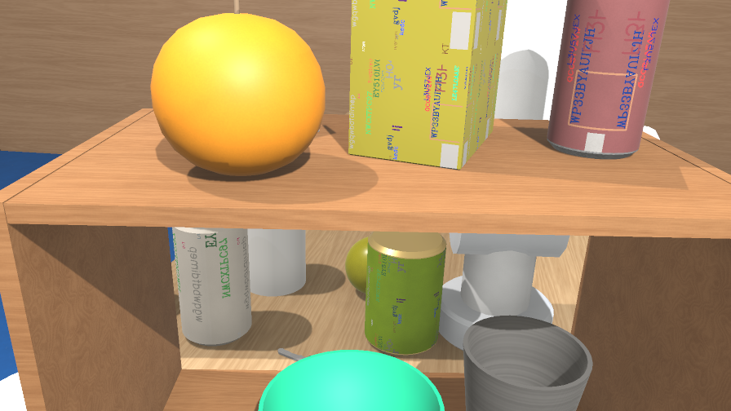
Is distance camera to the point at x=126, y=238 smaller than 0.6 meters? yes
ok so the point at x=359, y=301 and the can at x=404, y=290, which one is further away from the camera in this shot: the point at x=359, y=301
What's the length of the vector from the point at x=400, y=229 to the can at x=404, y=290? 0.279 meters
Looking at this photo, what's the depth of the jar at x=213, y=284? 0.520 meters
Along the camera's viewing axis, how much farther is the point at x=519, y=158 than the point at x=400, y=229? 0.081 meters
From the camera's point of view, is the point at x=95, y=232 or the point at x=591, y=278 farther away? the point at x=591, y=278
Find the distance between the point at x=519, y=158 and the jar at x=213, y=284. 0.314 meters
